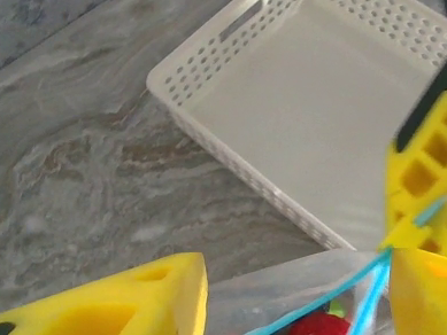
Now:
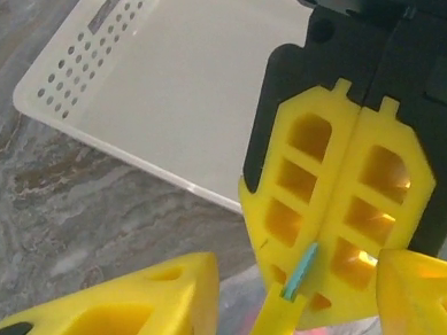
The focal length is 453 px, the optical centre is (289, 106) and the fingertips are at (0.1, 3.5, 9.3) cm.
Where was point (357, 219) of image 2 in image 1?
out of view
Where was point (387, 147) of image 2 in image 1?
out of view
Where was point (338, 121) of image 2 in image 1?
out of view
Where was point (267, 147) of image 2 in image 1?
[422, 121]
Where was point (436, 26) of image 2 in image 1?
out of view
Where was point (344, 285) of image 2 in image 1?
out of view
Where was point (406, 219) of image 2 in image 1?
out of view
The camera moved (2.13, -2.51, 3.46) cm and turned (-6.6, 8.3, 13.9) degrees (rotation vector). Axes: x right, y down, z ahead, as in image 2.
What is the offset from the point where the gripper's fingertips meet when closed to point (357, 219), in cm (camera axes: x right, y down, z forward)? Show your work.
Match in image 1: out of view, so can't triangulate
Depth by eye ≈ 9.9 cm
Right of the camera = (x - centre x) · depth / focal length = (357 - 289) · 9.9 / 453 = 1.5 cm
Down from the camera = (y - centre y) · depth / focal length = (219 - 106) · 9.9 / 453 = 2.5 cm
From the fingertips = (right, down, depth) - fingertips = (1.5, 2.5, 9.9) - (0.1, 3.5, 9.3) = (1.4, -1.0, 0.6) cm
Would the fingertips close on that exact spot? maybe
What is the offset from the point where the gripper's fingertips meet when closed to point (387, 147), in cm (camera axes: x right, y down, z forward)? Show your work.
Match in image 1: out of view, so can't triangulate
Depth by eye ≈ 9.1 cm
Right of the camera = (x - centre x) · depth / focal length = (387 - 289) · 9.1 / 453 = 2.0 cm
Down from the camera = (y - centre y) · depth / focal length = (147 - 106) · 9.1 / 453 = 0.8 cm
From the fingertips = (right, down, depth) - fingertips = (2.0, 0.8, 9.1) - (0.1, 3.5, 9.3) = (1.9, -2.7, -0.2) cm
Would the fingertips close on that exact spot? no
